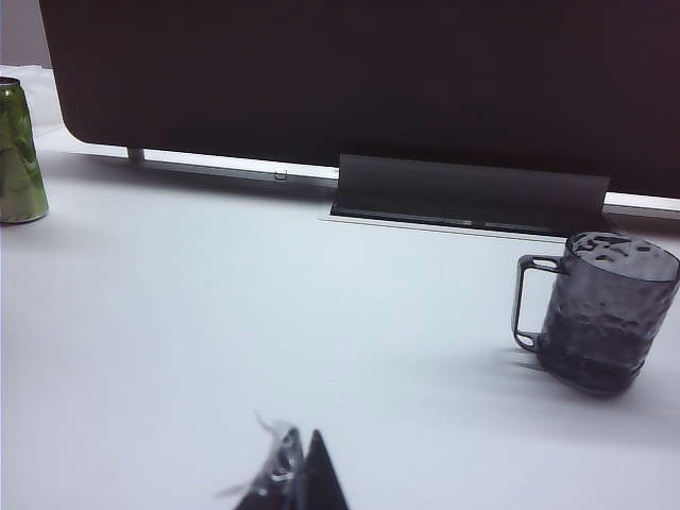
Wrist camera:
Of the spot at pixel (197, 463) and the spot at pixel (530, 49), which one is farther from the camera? the spot at pixel (530, 49)
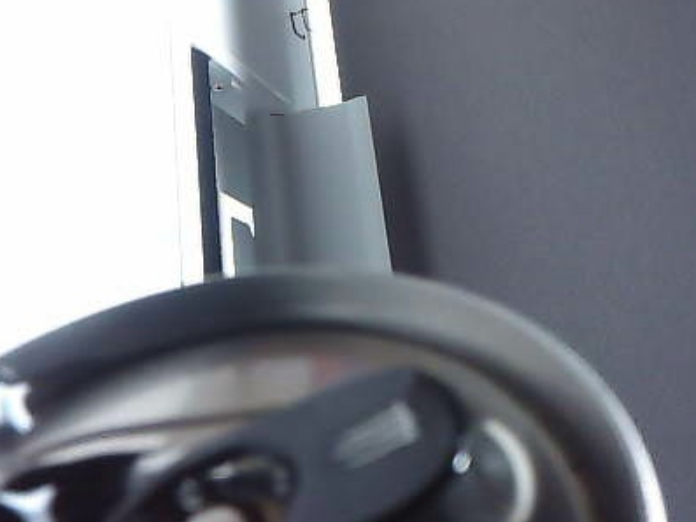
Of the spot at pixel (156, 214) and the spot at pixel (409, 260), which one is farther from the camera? the spot at pixel (409, 260)
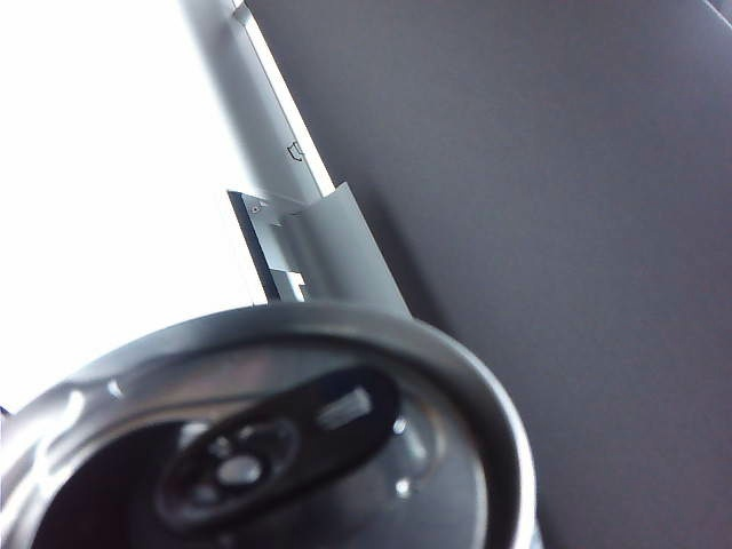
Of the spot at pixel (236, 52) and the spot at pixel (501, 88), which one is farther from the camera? the spot at pixel (236, 52)
